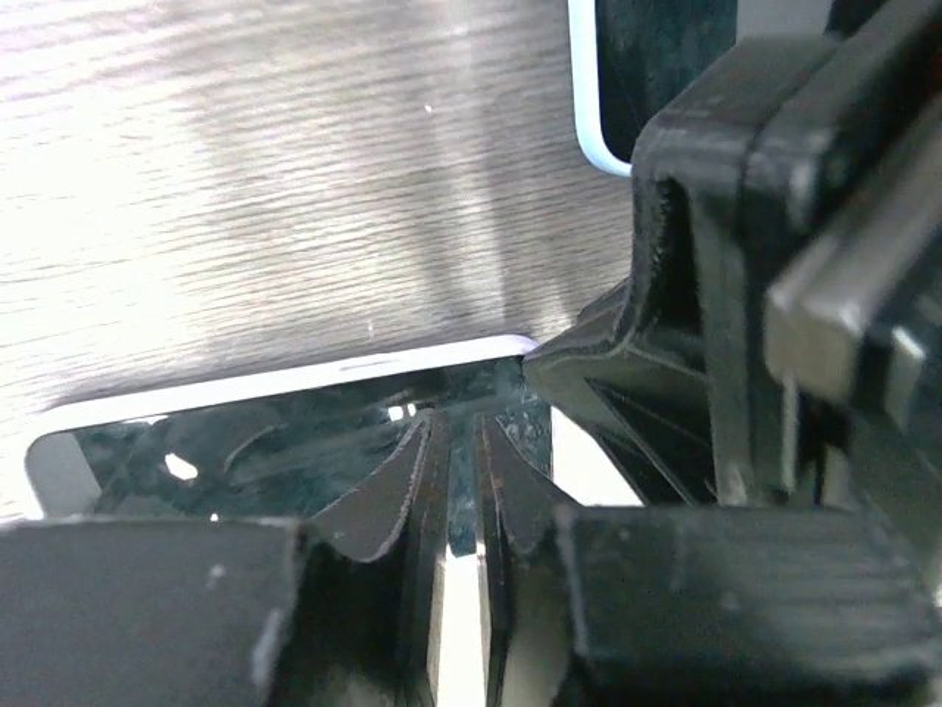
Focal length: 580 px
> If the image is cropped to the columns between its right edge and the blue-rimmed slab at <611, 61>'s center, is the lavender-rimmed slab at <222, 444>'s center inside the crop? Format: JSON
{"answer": "no"}
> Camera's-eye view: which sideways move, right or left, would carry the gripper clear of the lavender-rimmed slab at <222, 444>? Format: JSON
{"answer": "right"}
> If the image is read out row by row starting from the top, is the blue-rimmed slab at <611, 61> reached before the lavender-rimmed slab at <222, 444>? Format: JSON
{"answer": "yes"}
